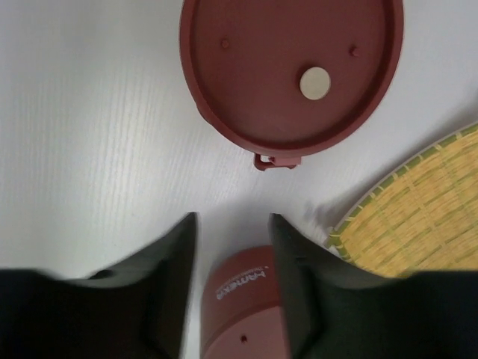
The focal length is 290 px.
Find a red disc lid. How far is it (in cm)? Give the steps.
Position in the image: (286, 75)
Edges: (186, 78), (391, 78)
Size in pixels = 391 − 186 = 205 px
True size ≈ 14.0 cm
Distance from the camera = focal length × true size / size in pixels = 290 × 14.0 / 205 = 19.8 cm
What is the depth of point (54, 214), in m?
0.27
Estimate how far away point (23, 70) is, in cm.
22.8
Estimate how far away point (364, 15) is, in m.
0.19
